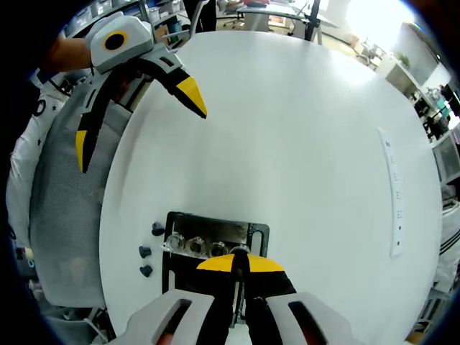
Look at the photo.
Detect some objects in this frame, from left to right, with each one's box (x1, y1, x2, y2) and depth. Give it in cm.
- black rubber stopper: [139, 264, 153, 277]; 16.4 cm
- black rubber stopper: [139, 246, 152, 259]; 17.1 cm
- black rubber stopper: [152, 222, 165, 236]; 17.9 cm

